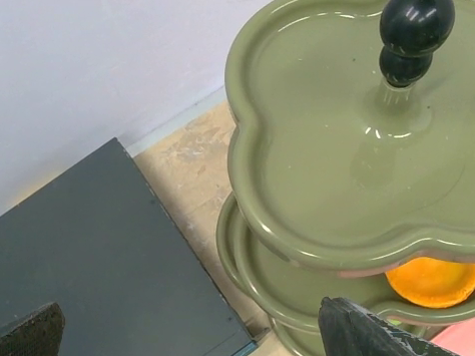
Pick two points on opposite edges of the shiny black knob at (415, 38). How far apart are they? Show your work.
Physical size ≈ 2.6 cm
Edges: (382, 38), (446, 38)
Size in the image = 446 − 382 = 64 px
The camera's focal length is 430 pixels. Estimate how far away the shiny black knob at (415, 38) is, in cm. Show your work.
Distance from the camera = focal length × physical size / size in the image = 430 × 2.6 / 64 = 17.5 cm
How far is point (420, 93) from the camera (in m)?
0.242
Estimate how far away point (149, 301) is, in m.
0.443
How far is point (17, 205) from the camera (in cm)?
50.3
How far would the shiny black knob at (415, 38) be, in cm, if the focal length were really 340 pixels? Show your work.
Distance from the camera = focal length × physical size / size in the image = 340 × 2.6 / 64 = 13.8 cm
